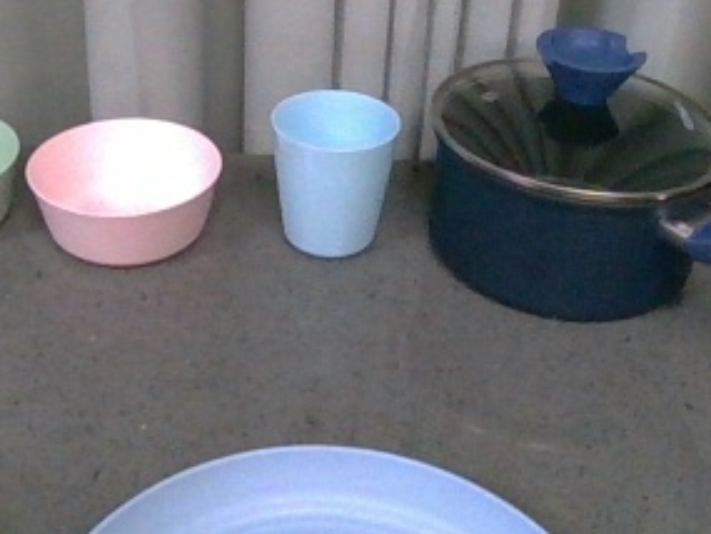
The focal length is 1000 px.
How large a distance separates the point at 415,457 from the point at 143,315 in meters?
0.17

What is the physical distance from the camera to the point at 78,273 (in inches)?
22.48

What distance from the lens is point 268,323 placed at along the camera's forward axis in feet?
1.80

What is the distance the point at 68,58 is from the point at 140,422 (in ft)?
0.99

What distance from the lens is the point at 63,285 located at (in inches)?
22.01

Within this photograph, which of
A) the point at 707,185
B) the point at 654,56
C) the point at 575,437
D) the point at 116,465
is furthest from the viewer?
the point at 654,56

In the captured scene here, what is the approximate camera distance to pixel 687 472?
0.48 meters

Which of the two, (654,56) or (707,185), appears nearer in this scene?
(707,185)

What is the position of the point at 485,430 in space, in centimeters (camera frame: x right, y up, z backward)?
(6.2, -7.8, -49.7)

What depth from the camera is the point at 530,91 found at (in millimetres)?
604

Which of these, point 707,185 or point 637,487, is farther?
point 707,185

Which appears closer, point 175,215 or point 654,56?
point 175,215

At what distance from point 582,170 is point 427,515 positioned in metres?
0.21

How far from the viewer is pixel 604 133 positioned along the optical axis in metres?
0.57

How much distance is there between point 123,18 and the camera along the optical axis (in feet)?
2.00

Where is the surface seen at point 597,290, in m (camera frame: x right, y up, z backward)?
(0.130, -0.012, -0.556)

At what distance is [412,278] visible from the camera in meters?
0.59

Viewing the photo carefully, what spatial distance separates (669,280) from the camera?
0.57 meters

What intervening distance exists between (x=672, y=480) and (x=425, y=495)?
4.95 inches

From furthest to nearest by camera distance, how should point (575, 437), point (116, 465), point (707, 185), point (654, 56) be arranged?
point (654, 56), point (707, 185), point (575, 437), point (116, 465)

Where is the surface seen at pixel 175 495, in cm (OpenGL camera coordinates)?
(-7.5, -9.4, -41.3)

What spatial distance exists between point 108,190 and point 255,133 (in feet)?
0.39

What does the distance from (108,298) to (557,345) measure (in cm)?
24.8
